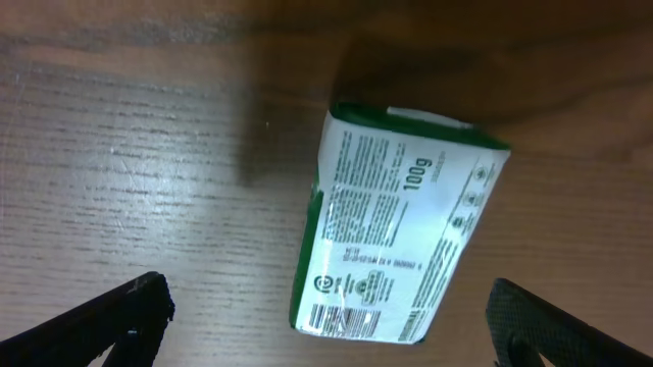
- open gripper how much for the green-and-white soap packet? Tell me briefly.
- About 54 millimetres.
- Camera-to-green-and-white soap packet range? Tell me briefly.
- Roughly 108 millimetres.
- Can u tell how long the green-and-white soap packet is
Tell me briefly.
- I'd guess 88 millimetres.
